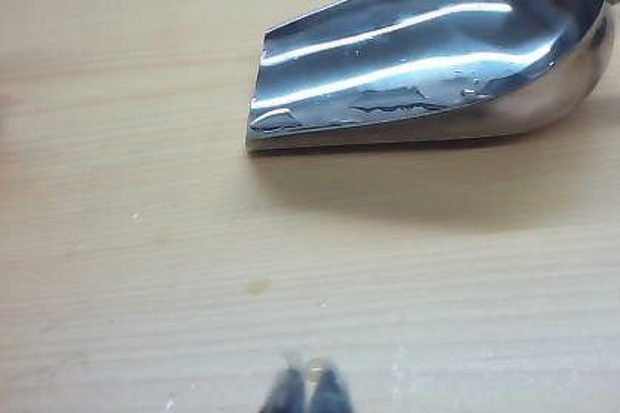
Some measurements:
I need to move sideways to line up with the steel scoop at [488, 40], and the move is 5.6 centimetres right.
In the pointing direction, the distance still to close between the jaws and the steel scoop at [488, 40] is 22.4 centimetres.
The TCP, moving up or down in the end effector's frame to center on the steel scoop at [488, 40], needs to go 5.2 centimetres down.
